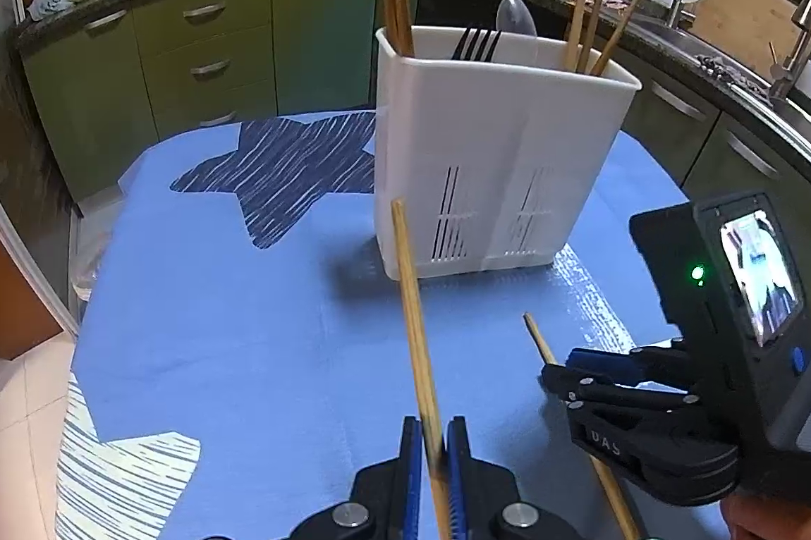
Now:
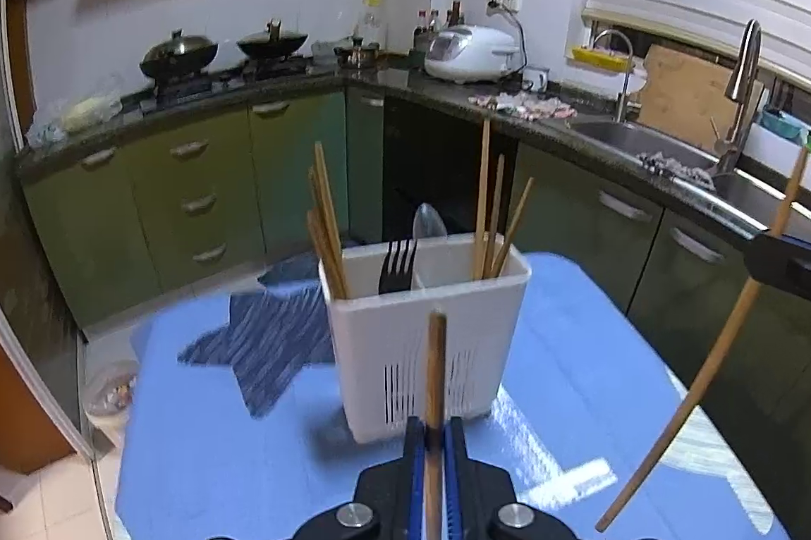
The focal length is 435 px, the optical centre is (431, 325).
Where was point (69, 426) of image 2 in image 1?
[57, 304]
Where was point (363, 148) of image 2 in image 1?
hidden
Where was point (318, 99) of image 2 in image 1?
out of view
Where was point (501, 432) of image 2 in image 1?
[566, 289]
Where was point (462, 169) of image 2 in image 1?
hidden
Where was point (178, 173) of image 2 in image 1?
[191, 37]
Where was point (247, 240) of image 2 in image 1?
[259, 108]
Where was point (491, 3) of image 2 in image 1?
out of view
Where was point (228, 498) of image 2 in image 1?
[215, 346]
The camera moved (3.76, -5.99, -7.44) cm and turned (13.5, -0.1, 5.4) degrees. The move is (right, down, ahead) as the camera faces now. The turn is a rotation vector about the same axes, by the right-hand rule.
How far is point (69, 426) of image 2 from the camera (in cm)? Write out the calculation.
Same point in image 1: (57, 304)
Lens distortion: too large to triangulate
Depth ≈ 90.3 cm
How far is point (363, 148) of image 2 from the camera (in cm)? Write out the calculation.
Same point in image 1: hidden, so can't triangulate
Depth ≈ 154.7 cm
